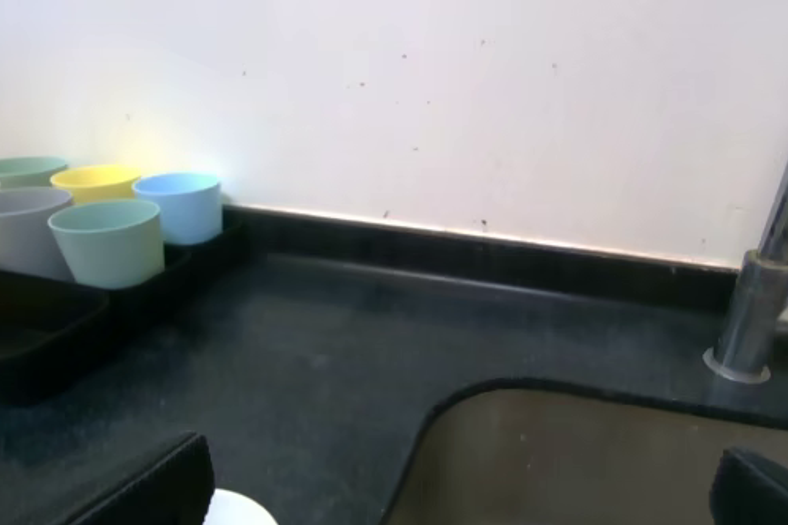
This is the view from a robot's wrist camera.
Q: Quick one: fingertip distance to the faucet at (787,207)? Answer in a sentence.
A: From the end effector fingertips to the faucet at (787,207) it is 32.7 cm.
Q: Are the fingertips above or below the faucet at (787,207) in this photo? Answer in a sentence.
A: The fingertips appear below the faucet at (787,207) in the photo.
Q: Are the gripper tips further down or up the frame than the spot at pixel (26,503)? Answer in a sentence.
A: The gripper tips are further up in the frame.
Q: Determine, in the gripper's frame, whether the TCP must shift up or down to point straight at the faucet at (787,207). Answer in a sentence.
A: To aim directly at the faucet at (787,207), the end effector must shift, in its own frame, down.
